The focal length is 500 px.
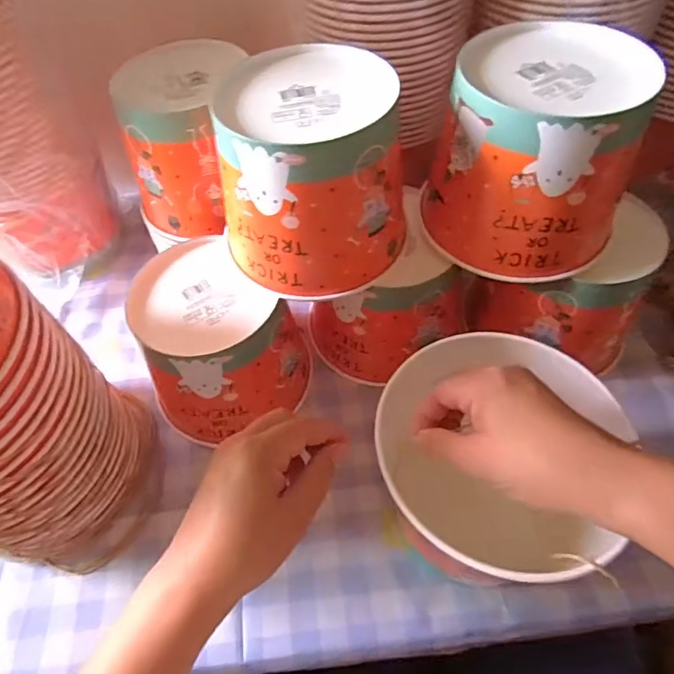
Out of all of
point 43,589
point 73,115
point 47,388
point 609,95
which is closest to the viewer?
point 609,95

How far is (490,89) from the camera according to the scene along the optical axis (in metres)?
0.341

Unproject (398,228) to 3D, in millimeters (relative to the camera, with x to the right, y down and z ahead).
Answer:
(50, -91, 413)

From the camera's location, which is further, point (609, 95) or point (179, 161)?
point (179, 161)

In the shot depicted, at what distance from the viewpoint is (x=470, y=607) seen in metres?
0.406

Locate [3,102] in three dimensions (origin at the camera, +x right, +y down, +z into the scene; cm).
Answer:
(-28.9, -20.3, 40.7)

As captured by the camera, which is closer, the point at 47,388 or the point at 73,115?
the point at 47,388

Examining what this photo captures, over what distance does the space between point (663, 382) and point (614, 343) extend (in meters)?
0.077

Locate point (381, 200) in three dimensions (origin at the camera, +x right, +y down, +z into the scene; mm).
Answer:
(32, -100, 362)

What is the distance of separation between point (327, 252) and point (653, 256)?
0.889 feet

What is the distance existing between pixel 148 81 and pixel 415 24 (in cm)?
24.0

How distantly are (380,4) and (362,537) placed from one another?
442 mm

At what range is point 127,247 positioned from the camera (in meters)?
0.670

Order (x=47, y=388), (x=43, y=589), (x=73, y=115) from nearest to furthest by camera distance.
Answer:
(x=47, y=388)
(x=43, y=589)
(x=73, y=115)

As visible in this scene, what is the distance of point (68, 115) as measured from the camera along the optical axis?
1.555 ft

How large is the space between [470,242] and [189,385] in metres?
0.255

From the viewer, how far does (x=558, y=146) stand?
320 mm

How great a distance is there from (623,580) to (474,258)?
27.4cm

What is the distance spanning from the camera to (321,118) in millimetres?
335

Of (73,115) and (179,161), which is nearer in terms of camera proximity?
(179,161)

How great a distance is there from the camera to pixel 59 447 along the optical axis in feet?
1.233

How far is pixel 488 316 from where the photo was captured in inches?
19.36

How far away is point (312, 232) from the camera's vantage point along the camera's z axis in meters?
0.354
